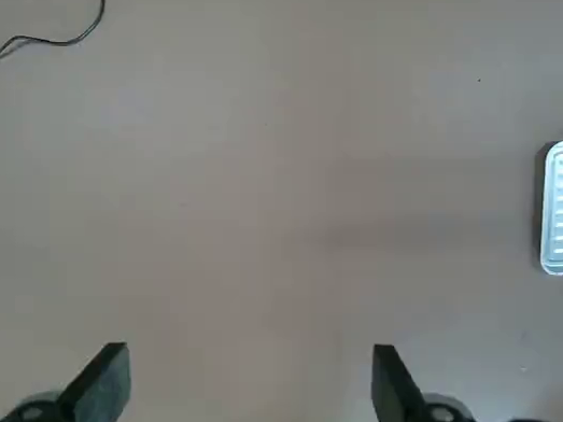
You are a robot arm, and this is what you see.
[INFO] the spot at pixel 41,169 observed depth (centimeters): 60.1
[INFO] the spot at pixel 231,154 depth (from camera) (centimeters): 59.8
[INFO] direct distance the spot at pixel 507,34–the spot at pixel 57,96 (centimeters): 62.8
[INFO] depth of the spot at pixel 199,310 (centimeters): 64.3
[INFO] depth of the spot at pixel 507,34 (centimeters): 57.0
